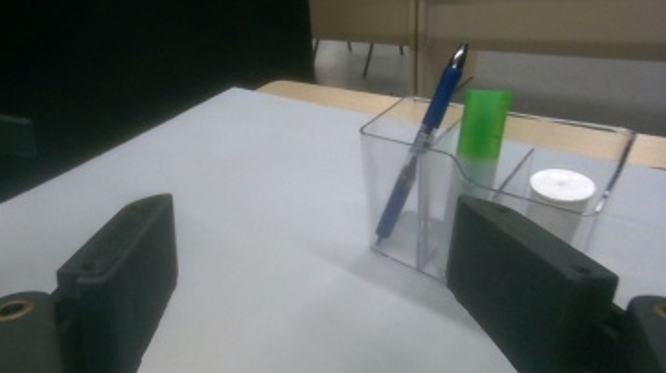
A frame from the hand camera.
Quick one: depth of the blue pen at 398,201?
about 25.8 centimeters

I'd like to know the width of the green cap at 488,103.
about 2.3 centimeters

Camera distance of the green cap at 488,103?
about 23.0 centimeters

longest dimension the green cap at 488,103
about 4.0 centimeters

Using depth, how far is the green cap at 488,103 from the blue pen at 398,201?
about 7.7 centimeters

